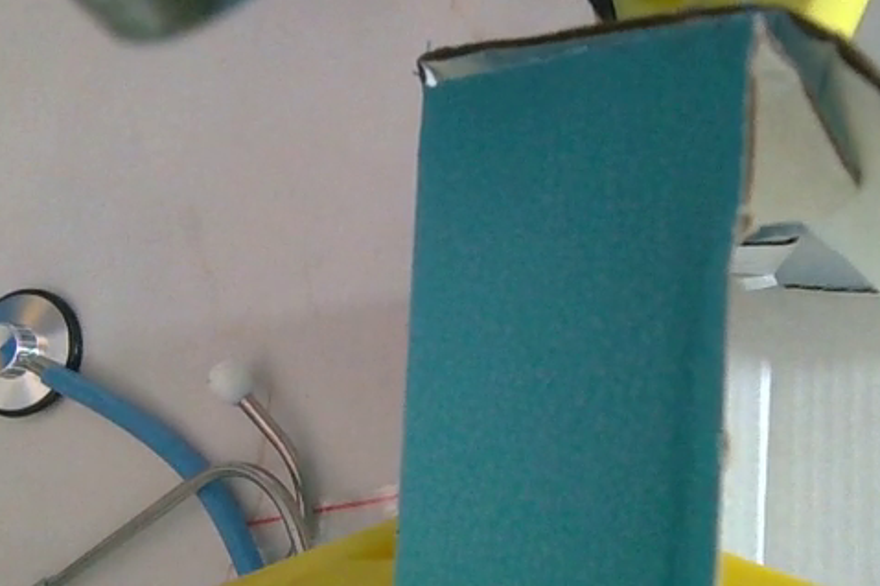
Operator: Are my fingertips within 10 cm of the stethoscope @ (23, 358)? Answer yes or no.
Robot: no
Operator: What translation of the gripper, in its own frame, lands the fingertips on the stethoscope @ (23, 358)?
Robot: 16.8 cm left, 6.2 cm down, 14.4 cm forward
